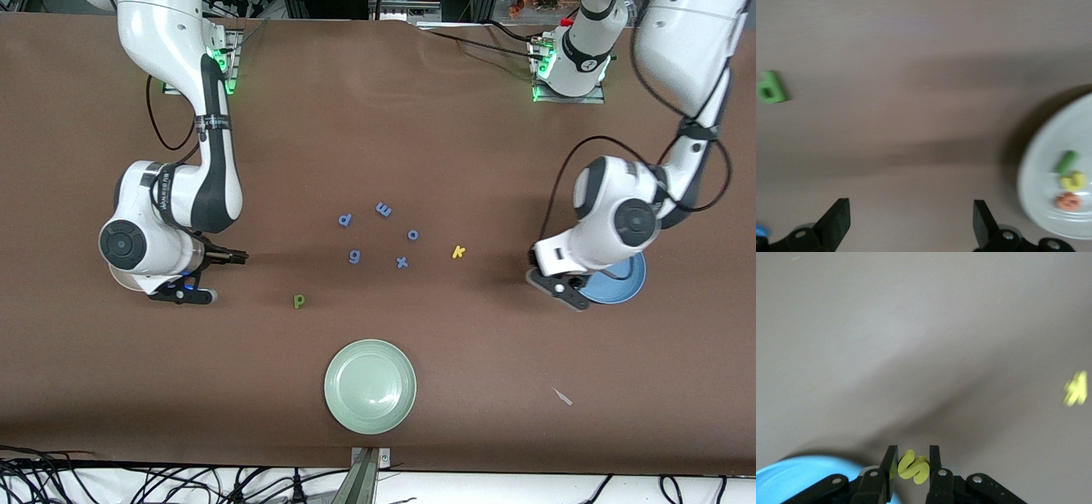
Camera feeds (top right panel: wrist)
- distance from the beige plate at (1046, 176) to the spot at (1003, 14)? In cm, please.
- Estimated: 18.7 cm.
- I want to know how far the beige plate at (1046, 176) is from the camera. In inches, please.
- Its depth is about 9.7 in.
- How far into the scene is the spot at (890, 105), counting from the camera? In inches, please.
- Maybe 9.0 in.
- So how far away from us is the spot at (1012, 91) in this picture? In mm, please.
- The camera is 219 mm from the spot at (1012, 91).
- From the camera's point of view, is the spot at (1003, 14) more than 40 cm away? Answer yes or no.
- No.
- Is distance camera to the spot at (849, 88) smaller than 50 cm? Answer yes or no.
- Yes.
